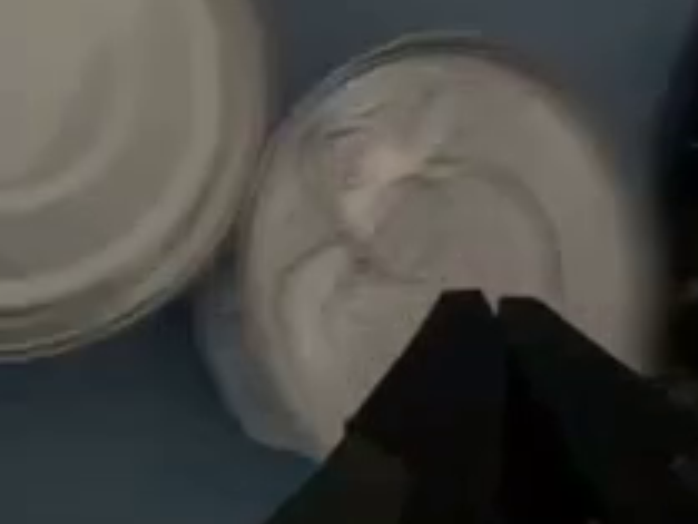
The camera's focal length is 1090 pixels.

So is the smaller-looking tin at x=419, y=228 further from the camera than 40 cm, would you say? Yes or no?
No
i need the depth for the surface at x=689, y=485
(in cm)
Approximately 6.8 cm
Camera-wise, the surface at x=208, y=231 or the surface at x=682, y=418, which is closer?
The surface at x=682, y=418
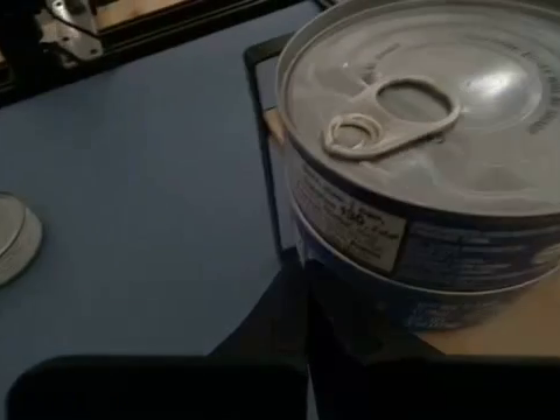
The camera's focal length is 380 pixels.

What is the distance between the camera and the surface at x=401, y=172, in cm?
Approximately 8.9 cm
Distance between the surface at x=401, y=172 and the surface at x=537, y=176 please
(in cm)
Approximately 2.9 cm
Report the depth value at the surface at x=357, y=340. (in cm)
Approximately 6.4 cm
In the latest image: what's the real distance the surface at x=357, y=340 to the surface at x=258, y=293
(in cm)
Approximately 22.9 cm
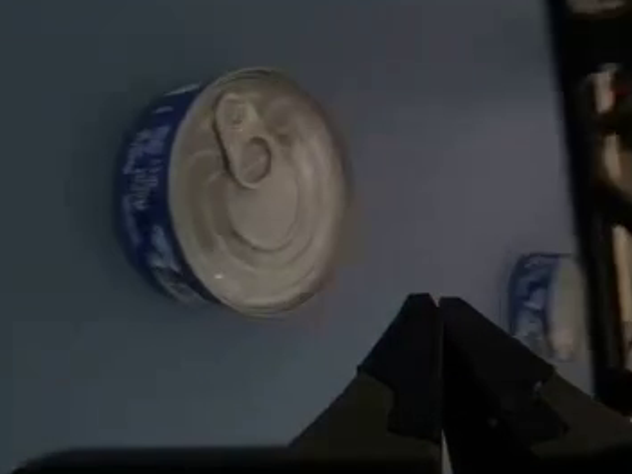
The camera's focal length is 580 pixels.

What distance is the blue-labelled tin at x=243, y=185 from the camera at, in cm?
Approximately 20.4 cm
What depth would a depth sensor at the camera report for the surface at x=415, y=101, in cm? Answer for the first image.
Approximately 19.3 cm
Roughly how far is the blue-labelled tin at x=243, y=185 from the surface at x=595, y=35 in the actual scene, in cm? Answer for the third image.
Approximately 43.6 cm
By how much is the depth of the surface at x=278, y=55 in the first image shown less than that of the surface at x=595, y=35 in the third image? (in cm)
27.7 cm
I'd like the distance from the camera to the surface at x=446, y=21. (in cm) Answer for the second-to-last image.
Approximately 11.8 cm
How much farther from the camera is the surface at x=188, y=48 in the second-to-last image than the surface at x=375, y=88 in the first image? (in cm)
29.0 cm
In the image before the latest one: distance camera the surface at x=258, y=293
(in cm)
Approximately 28.8 cm
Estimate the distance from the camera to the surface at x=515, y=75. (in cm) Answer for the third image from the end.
Approximately 20.1 cm
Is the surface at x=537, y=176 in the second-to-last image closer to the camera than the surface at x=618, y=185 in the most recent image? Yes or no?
Yes
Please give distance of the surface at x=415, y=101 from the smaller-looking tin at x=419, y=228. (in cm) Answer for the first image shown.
Approximately 2.3 cm
